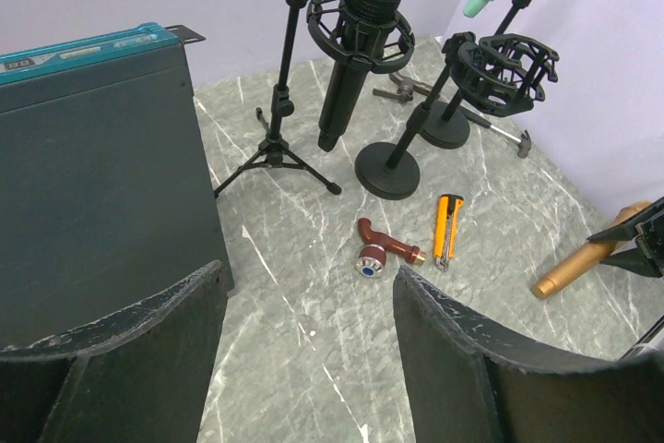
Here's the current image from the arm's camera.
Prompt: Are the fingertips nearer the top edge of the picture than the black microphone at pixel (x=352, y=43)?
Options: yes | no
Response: no

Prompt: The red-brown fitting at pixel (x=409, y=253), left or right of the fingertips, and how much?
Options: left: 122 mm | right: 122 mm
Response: right: 122 mm

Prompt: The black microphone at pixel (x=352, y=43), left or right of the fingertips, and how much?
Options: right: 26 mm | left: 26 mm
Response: right: 26 mm

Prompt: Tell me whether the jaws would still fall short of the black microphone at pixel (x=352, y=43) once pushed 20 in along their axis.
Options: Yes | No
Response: No

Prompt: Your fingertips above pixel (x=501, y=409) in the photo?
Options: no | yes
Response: yes

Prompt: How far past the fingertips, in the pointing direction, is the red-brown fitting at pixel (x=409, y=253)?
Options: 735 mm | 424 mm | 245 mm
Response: 245 mm

